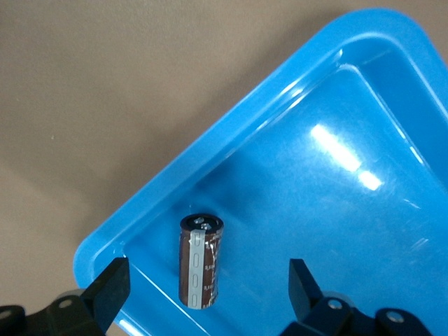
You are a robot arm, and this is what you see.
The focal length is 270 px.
required vertical TCP shift to the capacitor seen at (201,261), wrist frame (centimeters): up: 0.2
the capacitor seen at (201,261) approach depth from the jaw tips (centimeters): 1.2
end effector lateral offset to the capacitor seen at (201,261) (centimeters): left: 0.6
